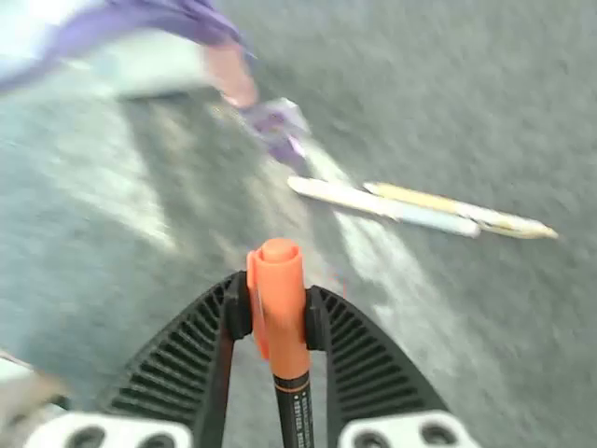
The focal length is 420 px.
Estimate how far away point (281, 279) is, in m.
0.122
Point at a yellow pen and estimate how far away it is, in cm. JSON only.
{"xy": [494, 221], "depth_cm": 32.2}
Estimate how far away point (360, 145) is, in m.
0.335
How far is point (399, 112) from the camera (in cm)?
34.0
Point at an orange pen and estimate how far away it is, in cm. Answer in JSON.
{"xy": [274, 266], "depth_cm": 12.1}
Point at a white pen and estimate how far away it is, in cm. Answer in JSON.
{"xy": [337, 193], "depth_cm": 32.7}
